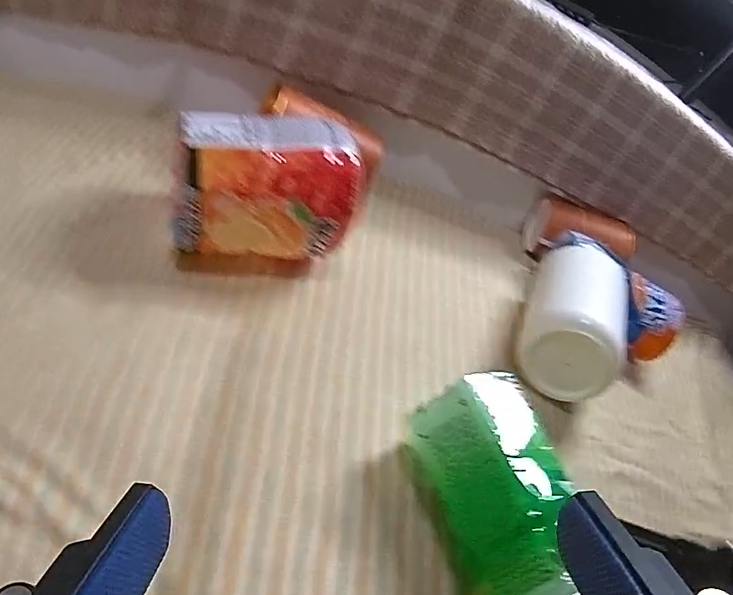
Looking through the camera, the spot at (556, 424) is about 0.32m away.
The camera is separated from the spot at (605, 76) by 0.36m.
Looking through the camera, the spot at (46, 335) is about 0.22m away.
